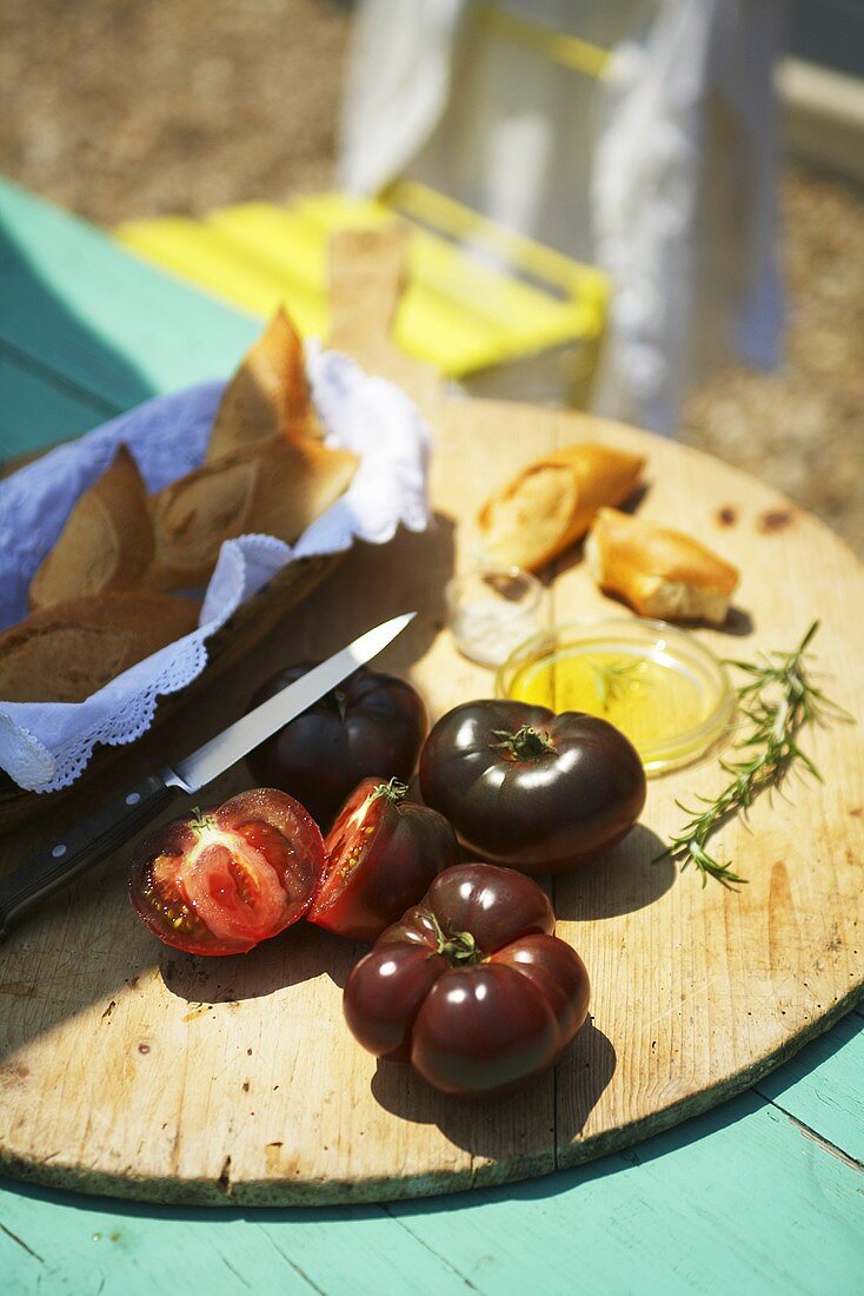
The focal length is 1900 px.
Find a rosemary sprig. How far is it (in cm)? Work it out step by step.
Location: (769, 748)
Opposite edges: (696, 867), (817, 623)
Span in the image = √((817 − 696)² + (867 − 623)²) = 272 px
True span ≈ 11.5 cm
Depth = focal length × true span ÷ span in the image = 1900 × 11.5 ÷ 272 = 80.3 cm
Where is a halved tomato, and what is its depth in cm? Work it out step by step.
Location: (228, 873)
Opposite edges: (138, 910), (319, 834)
Span in the image = √((319 − 138)² + (910 − 834)²) = 196 px
True span ≈ 7.3 cm
Depth = focal length × true span ÷ span in the image = 1900 × 7.3 ÷ 196 = 70.8 cm
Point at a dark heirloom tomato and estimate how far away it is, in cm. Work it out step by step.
Location: (469, 984)
Opposite edges: (358, 1038), (565, 943)
Span in the image = √((565 − 358)² + (1038 − 943)²) = 228 px
True span ≈ 7.8 cm
Depth = focal length × true span ÷ span in the image = 1900 × 7.8 ÷ 228 = 65.0 cm
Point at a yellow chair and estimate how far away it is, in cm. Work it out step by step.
Location: (451, 270)
Opposite edges: (117, 231), (606, 297)
Span in the image = √((606 − 117)² + (297 − 231)²) = 493 px
True span ≈ 35.4 cm
Depth = focal length × true span ÷ span in the image = 1900 × 35.4 ÷ 493 = 136.4 cm
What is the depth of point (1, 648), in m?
0.775
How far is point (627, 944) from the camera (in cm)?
72.5
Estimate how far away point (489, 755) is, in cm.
73.3
